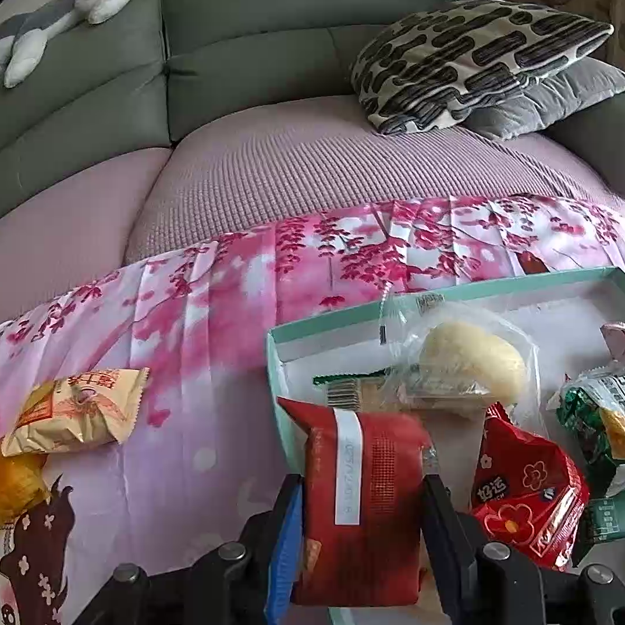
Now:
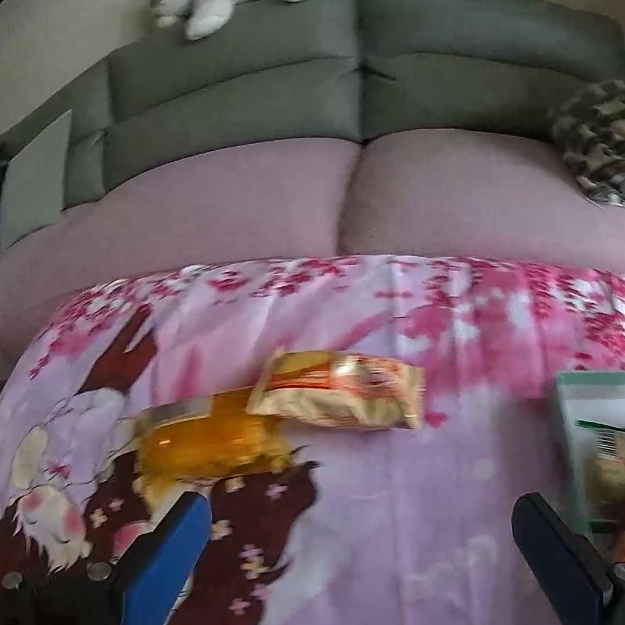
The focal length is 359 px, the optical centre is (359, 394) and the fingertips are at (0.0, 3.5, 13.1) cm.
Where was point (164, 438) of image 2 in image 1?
out of view
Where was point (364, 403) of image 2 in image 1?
[79, 422]
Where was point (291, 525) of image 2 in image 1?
[63, 550]
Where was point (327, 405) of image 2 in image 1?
[51, 433]
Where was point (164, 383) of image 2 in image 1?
out of view
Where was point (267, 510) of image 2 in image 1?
[47, 539]
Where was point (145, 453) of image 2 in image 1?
out of view
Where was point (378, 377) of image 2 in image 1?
[84, 394]
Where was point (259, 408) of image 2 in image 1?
[9, 449]
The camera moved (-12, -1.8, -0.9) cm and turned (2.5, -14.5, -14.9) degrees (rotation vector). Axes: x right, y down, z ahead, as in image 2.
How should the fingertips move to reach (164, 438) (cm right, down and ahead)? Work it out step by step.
Match in image 1: out of view, so can't triangulate
Depth by eye ≈ 18.5 cm
Right of the camera ≈ -11.3 cm
Down from the camera ≈ 2.5 cm
Offset = (right, down, depth) - fingertips = (-11.3, 2.5, 18.5) - (0.0, 3.5, 13.1) = (-11.3, -1.0, 5.4) cm
Between the fingers? no
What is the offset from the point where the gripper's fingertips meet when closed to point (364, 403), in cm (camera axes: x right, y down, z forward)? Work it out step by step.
Match in image 1: (79, 422)
Lens distortion: too large to triangulate
Depth by eye ≈ 20.4 cm
Right of the camera = (x - centre x) × depth / focal length = (364 - 359) × 20.4 / 359 = 0.3 cm
Down from the camera = (y - centre y) × depth / focal length = (403 - 394) × 20.4 / 359 = 0.5 cm
Offset = (right, down, depth) - fingertips = (0.3, 0.5, 20.4) - (0.0, 3.5, 13.1) = (0.3, -3.0, 7.3) cm
Between the fingers? no
